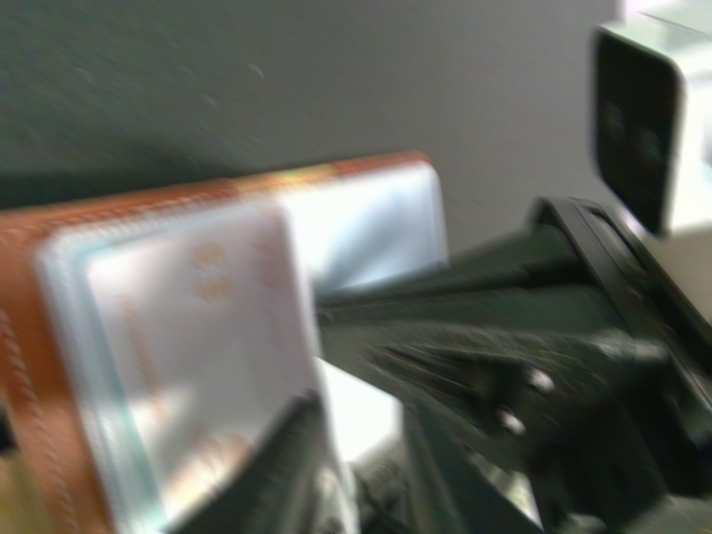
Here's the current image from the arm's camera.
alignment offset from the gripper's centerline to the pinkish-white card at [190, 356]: 3.9 cm left, 1.0 cm up
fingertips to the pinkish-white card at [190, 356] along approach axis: 1.0 cm
